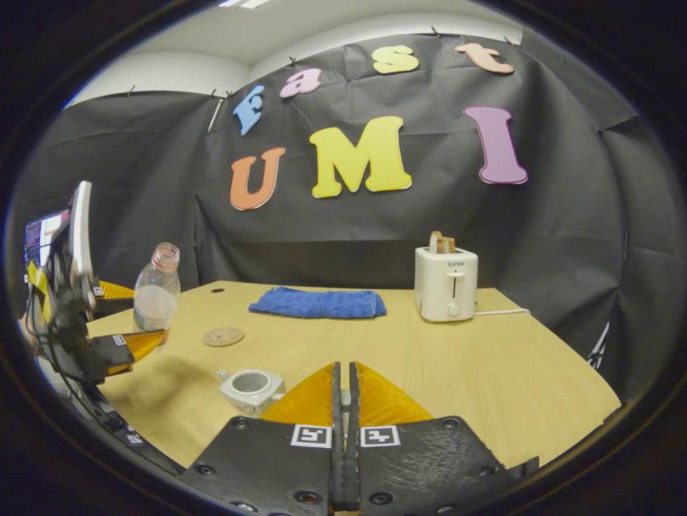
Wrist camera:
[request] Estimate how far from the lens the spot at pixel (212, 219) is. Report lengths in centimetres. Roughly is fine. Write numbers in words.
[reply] one hundred nineteen centimetres
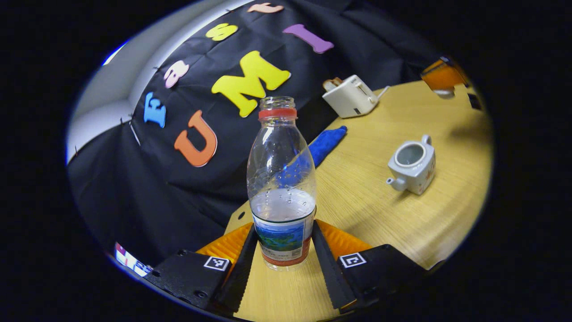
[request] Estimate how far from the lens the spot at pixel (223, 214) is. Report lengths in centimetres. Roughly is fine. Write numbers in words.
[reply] seventy-two centimetres
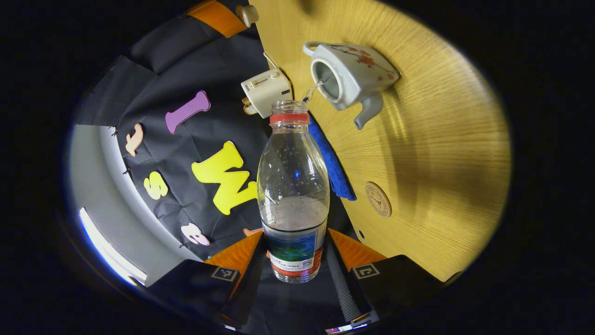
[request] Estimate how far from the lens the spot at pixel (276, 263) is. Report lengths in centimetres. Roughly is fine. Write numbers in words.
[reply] eleven centimetres
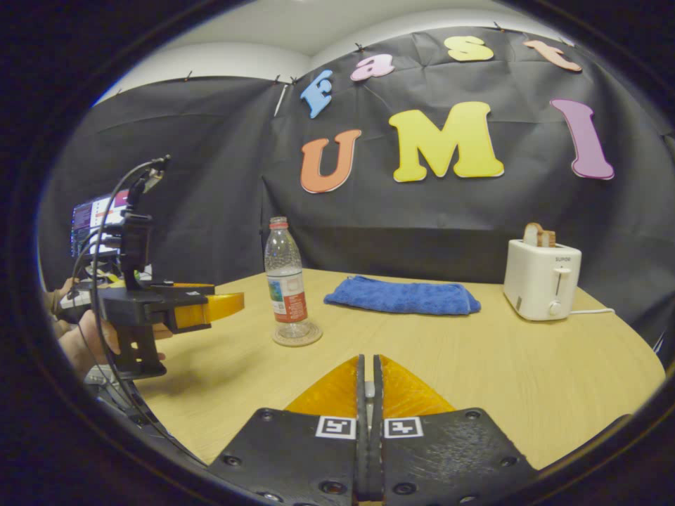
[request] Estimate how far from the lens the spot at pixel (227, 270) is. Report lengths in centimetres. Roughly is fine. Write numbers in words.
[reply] one hundred thirty-one centimetres
